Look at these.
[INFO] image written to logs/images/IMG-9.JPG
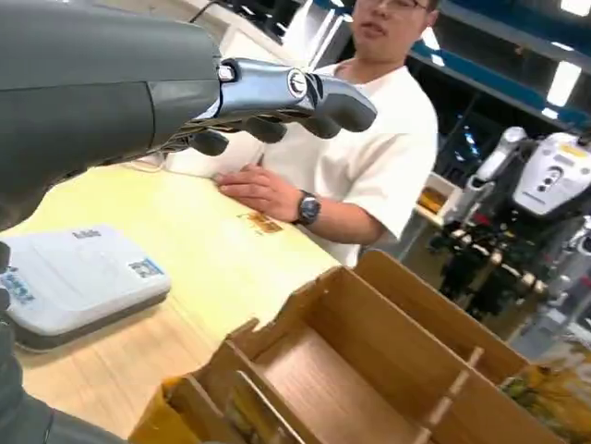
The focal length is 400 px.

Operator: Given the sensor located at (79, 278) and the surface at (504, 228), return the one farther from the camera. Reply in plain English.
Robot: That would be the surface at (504, 228).
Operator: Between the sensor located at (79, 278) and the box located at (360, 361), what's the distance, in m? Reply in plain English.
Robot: They're about 0.192 meters apart.
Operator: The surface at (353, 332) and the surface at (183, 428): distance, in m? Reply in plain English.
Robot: Straight line: 0.129 meters.
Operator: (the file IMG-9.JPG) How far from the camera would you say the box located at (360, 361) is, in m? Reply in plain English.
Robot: 0.267 meters from the camera.
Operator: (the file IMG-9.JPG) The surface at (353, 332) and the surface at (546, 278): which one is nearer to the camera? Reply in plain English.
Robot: The nearer one is the surface at (353, 332).
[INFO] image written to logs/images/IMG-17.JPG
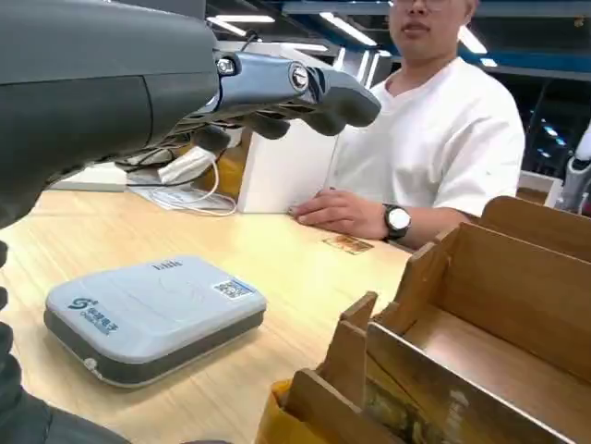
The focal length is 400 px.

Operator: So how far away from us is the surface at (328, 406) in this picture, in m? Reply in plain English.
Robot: Somewhere near 0.132 meters.
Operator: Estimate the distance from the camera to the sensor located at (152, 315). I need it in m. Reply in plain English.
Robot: The sensor located at (152, 315) sits about 0.217 meters away.
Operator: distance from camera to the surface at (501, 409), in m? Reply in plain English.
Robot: It's roughly 0.087 meters from the lens.
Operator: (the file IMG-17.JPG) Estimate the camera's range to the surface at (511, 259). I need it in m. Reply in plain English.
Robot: 0.206 meters.
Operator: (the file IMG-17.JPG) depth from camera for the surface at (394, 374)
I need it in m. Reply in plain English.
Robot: Close to 0.108 meters.
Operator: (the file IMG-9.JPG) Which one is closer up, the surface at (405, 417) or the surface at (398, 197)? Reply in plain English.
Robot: Pretty sure it's the surface at (405, 417).
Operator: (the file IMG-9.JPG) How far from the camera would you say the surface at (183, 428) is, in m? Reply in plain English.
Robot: Roughly 0.178 meters.
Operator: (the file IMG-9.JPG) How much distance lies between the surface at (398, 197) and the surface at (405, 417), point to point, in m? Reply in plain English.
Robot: About 0.633 meters apart.
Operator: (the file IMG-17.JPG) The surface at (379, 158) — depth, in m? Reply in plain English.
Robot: 0.905 meters or so.
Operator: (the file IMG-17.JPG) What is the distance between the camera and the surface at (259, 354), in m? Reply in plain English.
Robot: About 0.258 meters.
